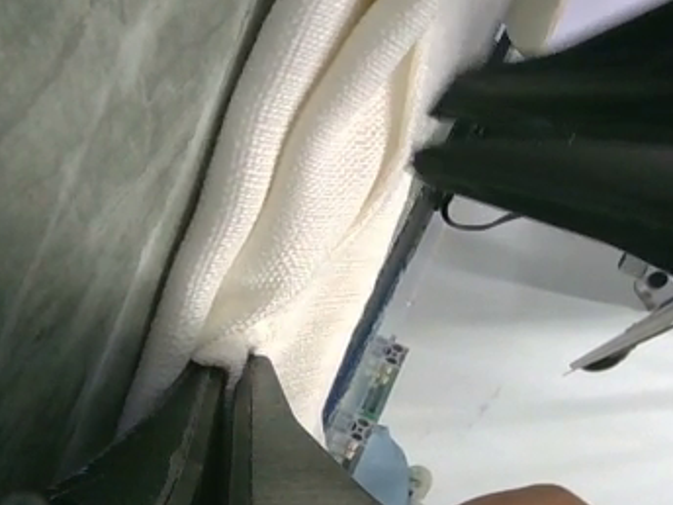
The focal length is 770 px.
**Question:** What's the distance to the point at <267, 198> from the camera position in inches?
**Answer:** 4.8

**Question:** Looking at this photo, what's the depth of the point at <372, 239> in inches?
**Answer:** 6.8

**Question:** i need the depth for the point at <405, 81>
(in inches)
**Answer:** 5.3

